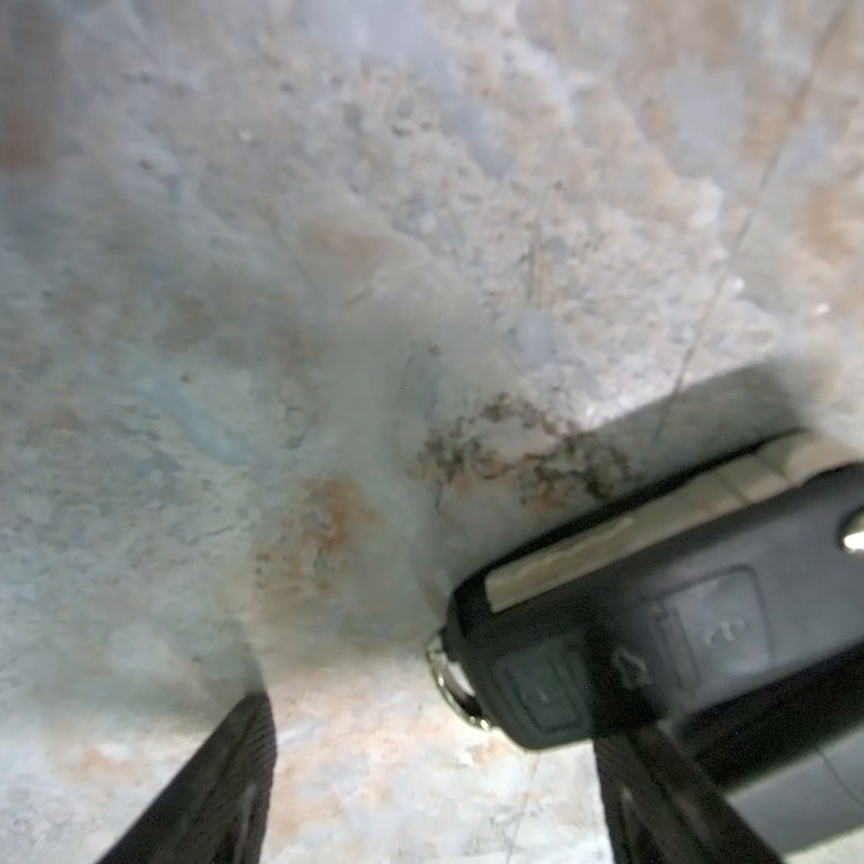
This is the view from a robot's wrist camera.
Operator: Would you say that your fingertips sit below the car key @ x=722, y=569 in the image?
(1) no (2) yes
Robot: 2
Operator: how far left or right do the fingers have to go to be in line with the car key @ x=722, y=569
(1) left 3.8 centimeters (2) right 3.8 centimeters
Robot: 2
